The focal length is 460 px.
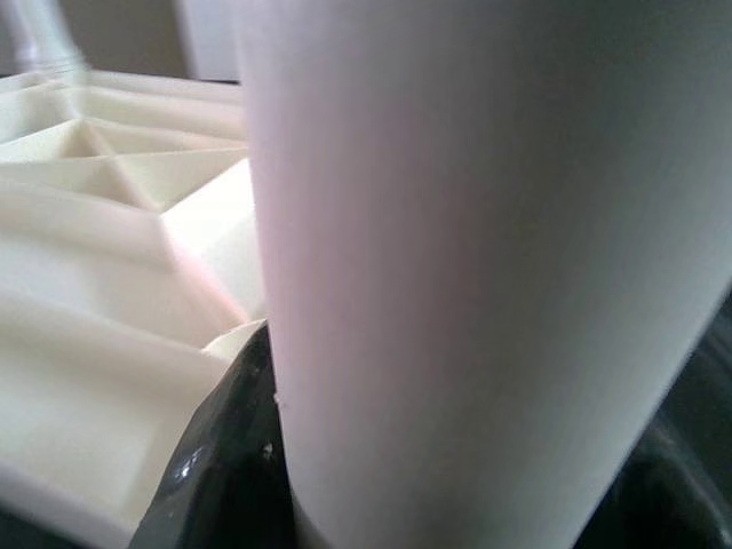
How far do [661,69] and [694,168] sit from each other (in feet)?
0.03

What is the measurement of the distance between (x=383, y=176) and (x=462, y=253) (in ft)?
0.04

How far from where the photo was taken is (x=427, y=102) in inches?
1.62

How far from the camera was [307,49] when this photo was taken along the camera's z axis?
0.139ft

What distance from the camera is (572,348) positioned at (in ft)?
0.17

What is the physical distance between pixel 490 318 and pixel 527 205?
1.3 cm

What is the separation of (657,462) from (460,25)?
2.25 inches

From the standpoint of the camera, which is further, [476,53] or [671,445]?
[671,445]

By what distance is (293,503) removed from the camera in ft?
0.20

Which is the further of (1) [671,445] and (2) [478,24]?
(1) [671,445]

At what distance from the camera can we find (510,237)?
45 mm

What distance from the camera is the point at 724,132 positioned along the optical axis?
0.04 m

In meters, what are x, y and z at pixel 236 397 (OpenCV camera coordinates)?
(-0.018, 0.018, 0.063)

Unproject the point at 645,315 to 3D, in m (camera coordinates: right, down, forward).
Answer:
(0.031, 0.005, 0.051)

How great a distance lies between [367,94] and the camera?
0.04m

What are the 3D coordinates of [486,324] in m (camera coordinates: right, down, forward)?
(0.013, 0.006, 0.050)

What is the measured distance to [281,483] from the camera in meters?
0.06

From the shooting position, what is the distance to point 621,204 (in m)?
0.04

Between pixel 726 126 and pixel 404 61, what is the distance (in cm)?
3.0
